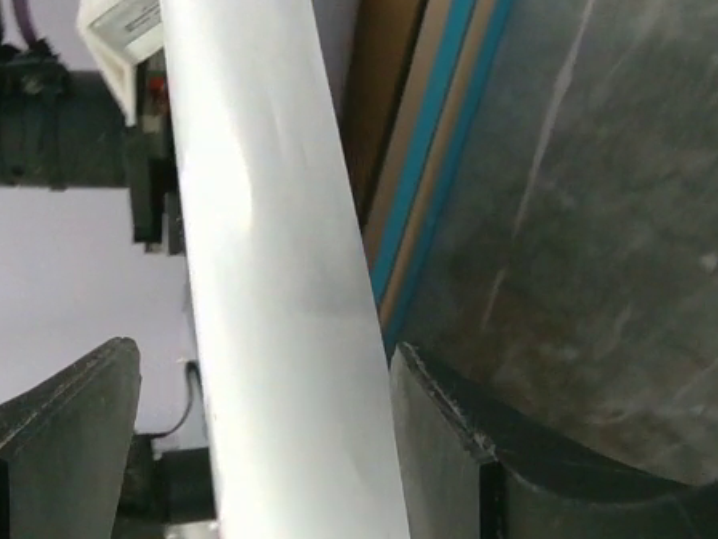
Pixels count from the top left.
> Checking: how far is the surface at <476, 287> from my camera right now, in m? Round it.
About 0.26 m
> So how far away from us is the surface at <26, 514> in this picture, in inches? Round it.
About 3 in
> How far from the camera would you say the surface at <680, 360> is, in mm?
About 179 mm
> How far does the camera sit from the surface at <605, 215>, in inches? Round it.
About 8 in
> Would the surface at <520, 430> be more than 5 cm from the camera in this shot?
Yes
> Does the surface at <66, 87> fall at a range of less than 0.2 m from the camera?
No
